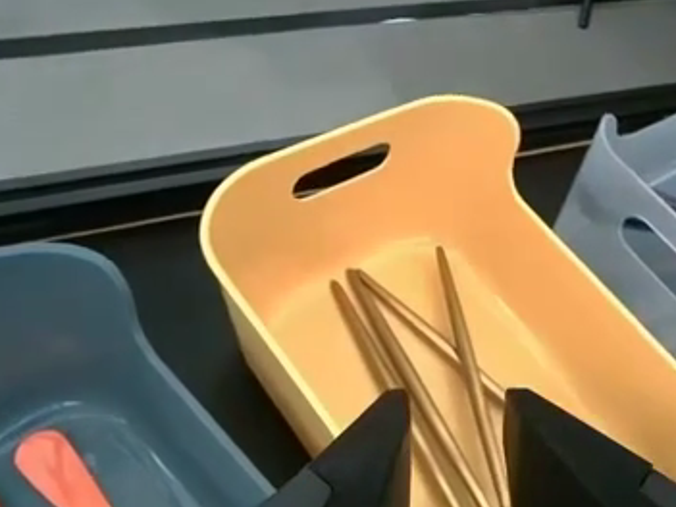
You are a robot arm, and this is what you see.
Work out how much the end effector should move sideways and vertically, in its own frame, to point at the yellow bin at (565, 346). It's 6.5 centimetres right and 5.7 centimetres down.
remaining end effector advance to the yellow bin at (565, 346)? 15.9 centimetres more.
